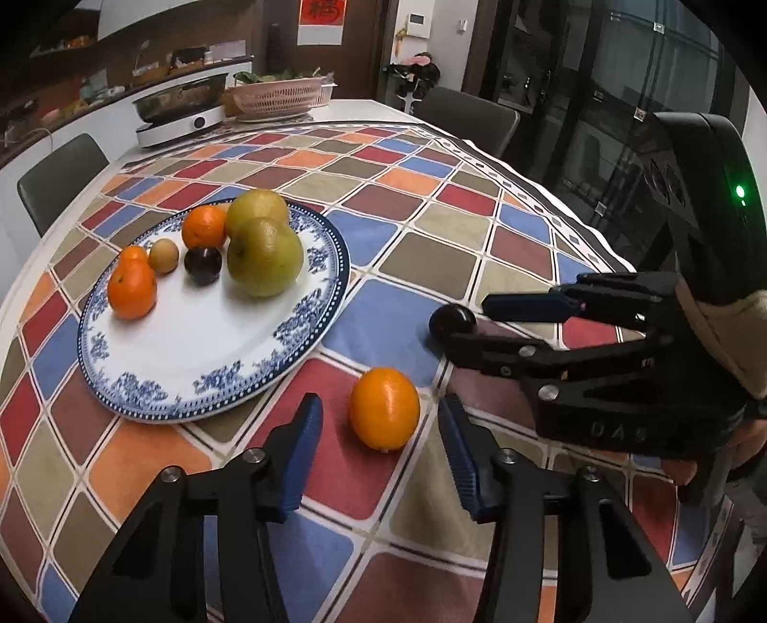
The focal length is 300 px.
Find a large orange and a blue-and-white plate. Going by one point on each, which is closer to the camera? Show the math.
Large orange: pixel (384, 405), depth ≈ 11.8 cm
Blue-and-white plate: pixel (209, 347), depth ≈ 15.1 cm
Depths: 11.8 < 15.1
Answer: large orange
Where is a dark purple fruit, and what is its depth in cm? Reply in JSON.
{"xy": [201, 260], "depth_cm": 17.0}
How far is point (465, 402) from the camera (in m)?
0.151
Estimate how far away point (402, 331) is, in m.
0.178
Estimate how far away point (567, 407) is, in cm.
7.3
